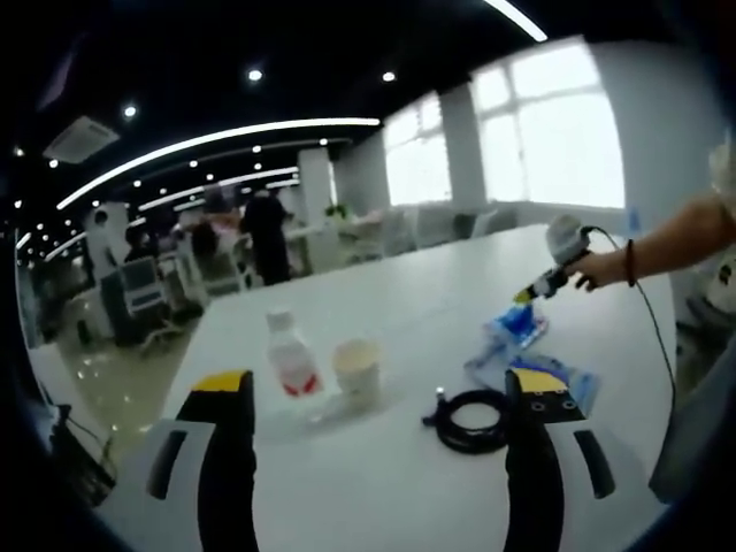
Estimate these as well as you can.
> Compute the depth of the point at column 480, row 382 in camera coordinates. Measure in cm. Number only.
32.8
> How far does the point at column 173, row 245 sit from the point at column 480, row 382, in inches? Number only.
138.6
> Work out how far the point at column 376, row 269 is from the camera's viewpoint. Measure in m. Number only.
1.014
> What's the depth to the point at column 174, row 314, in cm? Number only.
253.9
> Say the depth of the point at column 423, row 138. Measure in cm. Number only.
340.1
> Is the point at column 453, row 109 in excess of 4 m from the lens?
No
